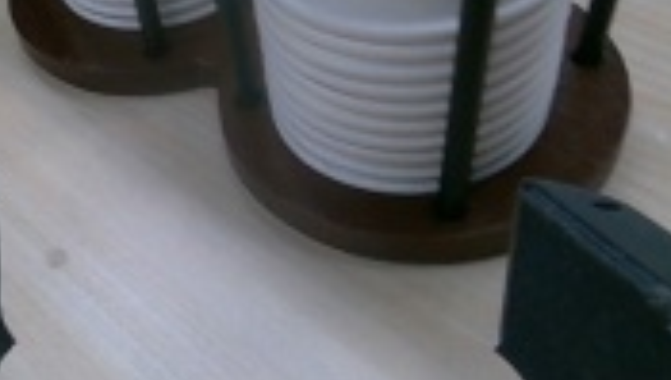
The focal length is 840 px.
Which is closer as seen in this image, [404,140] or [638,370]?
[638,370]

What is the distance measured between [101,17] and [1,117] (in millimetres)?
45

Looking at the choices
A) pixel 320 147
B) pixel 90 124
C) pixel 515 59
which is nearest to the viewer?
pixel 515 59

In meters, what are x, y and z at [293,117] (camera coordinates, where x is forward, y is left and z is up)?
(0.208, 0.011, 0.018)

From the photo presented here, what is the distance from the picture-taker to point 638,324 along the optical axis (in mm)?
82

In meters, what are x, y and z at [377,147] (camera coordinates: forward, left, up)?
(0.197, -0.009, 0.010)

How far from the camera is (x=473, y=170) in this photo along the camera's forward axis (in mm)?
207

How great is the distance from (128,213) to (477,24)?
0.364 feet

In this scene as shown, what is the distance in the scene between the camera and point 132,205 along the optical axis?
0.226 m

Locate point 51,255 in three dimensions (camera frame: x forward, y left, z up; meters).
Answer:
(0.216, 0.076, -0.018)

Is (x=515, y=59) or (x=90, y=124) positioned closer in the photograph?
(x=515, y=59)

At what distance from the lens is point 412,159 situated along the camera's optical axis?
19.9cm

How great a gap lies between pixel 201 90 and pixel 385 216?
0.262 feet

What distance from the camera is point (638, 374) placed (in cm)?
8.2

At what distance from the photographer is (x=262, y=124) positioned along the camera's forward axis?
22.7 cm

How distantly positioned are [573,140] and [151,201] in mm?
110

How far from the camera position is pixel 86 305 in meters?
0.206

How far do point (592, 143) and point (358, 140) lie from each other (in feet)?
0.198

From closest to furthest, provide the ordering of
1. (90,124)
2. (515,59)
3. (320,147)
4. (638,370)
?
(638,370), (515,59), (320,147), (90,124)

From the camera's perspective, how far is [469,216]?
0.668ft

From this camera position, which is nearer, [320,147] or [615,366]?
[615,366]

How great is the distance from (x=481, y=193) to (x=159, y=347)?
3.36 inches

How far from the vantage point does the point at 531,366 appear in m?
0.102
